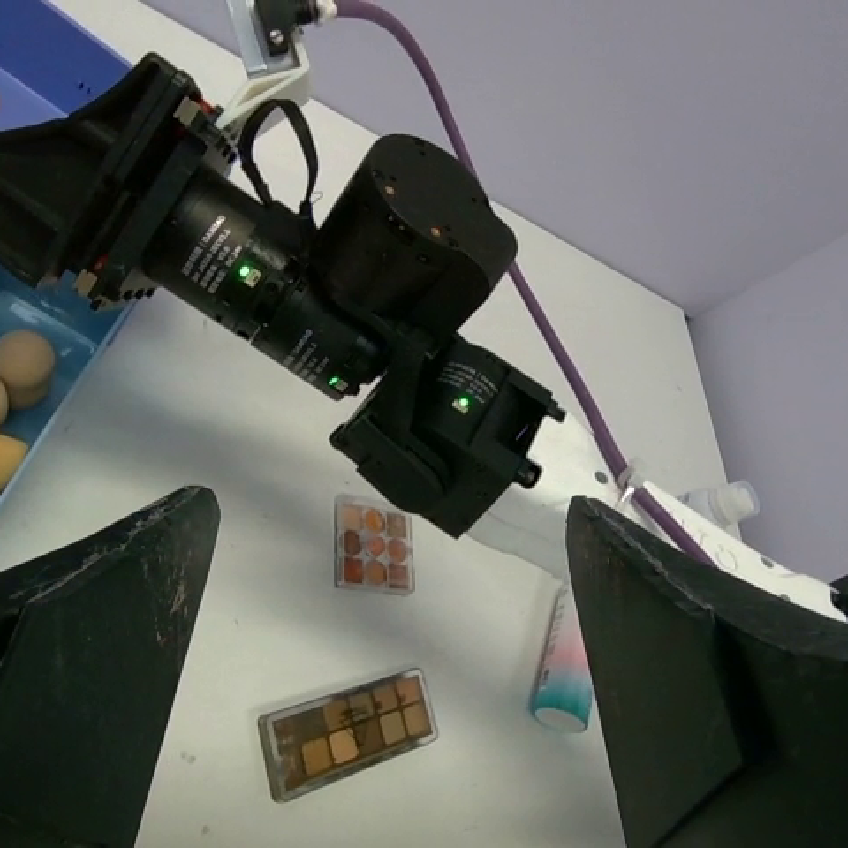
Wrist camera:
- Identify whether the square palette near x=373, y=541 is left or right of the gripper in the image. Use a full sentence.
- The side of the gripper that the square palette near x=373, y=541 is on is the left.
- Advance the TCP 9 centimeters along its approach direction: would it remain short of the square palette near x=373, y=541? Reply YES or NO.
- YES
